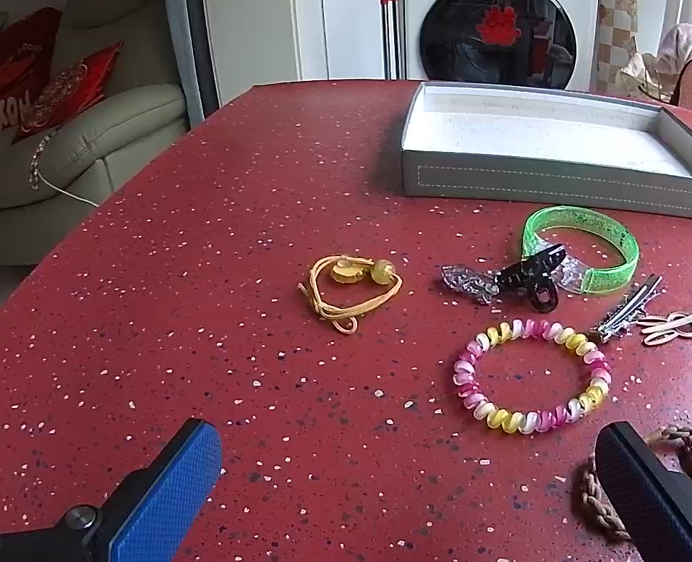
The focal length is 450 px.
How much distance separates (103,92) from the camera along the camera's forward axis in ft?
4.273

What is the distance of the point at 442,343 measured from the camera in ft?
0.684

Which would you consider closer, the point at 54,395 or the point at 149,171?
the point at 54,395

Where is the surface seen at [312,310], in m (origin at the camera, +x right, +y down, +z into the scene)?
(-0.018, 0.016, 0.238)

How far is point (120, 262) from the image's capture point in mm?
306

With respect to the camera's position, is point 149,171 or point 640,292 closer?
point 640,292

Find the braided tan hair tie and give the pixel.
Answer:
[682,448]

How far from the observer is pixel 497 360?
7.72 inches

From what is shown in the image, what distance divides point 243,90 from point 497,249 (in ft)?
3.720

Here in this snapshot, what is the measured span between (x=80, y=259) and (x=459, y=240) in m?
0.294

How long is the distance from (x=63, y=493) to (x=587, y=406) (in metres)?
0.239

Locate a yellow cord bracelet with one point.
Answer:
(351, 288)

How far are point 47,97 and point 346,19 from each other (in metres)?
1.075

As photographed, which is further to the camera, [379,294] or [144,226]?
[144,226]

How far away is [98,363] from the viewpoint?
225 millimetres

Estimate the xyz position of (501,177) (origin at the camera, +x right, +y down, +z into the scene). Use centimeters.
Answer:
(10.7, -7.3, 29.3)

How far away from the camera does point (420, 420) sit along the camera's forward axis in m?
0.177

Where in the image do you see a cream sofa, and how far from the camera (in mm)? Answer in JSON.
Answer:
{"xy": [61, 155], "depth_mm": 909}

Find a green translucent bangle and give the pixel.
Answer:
(582, 248)

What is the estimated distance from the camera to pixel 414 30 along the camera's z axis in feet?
4.013

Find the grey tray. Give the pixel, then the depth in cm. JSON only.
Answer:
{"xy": [560, 176], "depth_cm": 28.1}

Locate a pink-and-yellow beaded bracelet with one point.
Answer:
[531, 373]

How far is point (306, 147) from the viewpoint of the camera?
1.399ft
